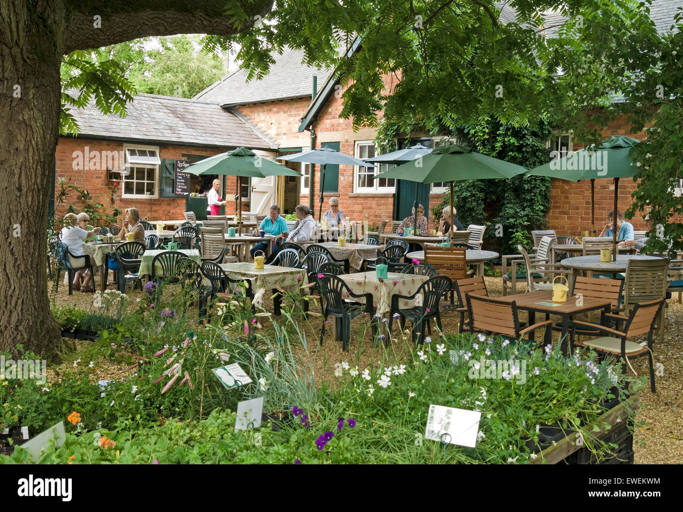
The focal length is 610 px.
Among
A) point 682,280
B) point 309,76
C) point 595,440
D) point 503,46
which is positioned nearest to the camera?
point 595,440

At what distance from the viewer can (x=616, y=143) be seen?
811 centimetres

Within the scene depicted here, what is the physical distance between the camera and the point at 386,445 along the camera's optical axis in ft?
9.65

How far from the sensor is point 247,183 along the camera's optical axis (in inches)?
828

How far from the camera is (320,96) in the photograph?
17826 millimetres

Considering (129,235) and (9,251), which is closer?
(9,251)

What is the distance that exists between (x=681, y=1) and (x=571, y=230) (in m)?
6.13

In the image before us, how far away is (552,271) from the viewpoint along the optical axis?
8.94 meters

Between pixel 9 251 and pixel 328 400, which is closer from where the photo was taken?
pixel 328 400

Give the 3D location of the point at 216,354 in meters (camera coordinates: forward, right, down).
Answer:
(3.87, -0.79, 0.62)

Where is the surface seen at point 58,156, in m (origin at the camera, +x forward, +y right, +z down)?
(16.24, -7.52, -2.65)

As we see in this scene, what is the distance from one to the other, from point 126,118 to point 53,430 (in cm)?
1672

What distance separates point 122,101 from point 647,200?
5.39m

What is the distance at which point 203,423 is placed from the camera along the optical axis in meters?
3.12

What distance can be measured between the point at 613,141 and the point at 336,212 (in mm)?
6521

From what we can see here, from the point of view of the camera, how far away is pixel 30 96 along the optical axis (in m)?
4.65

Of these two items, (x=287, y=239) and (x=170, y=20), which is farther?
(x=287, y=239)

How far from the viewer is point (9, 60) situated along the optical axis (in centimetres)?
451

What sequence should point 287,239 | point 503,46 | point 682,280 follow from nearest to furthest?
point 503,46
point 682,280
point 287,239

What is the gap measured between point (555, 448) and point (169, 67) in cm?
3585

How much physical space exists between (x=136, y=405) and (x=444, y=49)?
4.93m

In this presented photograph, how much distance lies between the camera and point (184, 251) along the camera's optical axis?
9834mm

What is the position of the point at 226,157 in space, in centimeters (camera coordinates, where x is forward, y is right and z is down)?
(1253, -235, -202)
